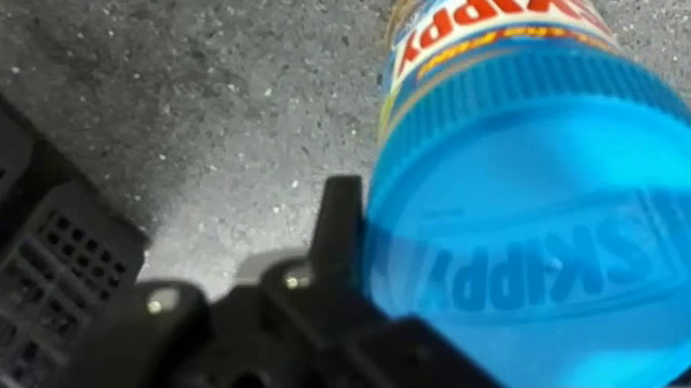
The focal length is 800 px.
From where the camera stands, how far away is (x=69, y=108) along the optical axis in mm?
305

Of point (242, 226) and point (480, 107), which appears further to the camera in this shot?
point (242, 226)

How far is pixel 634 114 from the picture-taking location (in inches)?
5.49

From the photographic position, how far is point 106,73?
0.971 feet

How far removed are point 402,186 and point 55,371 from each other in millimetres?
166

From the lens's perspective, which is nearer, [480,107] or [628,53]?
[480,107]

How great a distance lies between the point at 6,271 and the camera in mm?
267

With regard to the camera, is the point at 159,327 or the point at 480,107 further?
the point at 480,107

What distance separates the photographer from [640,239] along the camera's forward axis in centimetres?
14.7

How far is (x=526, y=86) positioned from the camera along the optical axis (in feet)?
0.472

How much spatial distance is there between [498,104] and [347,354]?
2.49 inches

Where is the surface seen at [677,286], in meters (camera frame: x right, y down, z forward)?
(0.062, 0.017, 0.149)

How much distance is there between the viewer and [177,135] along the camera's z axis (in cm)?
30.8

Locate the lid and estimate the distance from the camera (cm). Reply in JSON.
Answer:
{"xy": [557, 210], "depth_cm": 14.7}

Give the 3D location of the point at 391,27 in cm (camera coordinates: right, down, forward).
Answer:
(1.5, -5.5, 26.1)

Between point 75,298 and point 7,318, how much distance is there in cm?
3.0

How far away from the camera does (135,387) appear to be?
9.8cm

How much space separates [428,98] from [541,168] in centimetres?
2.8
